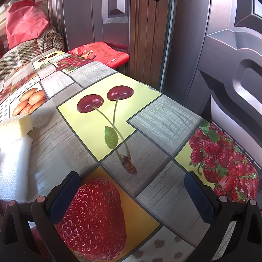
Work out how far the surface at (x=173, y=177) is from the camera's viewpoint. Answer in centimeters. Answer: Around 11 centimeters.
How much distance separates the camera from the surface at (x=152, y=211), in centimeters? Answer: Around 9 centimeters.
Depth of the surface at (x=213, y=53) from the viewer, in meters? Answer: Around 0.24 meters.
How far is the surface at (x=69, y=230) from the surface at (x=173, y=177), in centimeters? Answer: Around 11 centimeters.
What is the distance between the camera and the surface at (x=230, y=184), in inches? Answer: Around 4 inches.
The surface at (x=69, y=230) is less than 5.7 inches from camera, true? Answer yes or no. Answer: Yes.
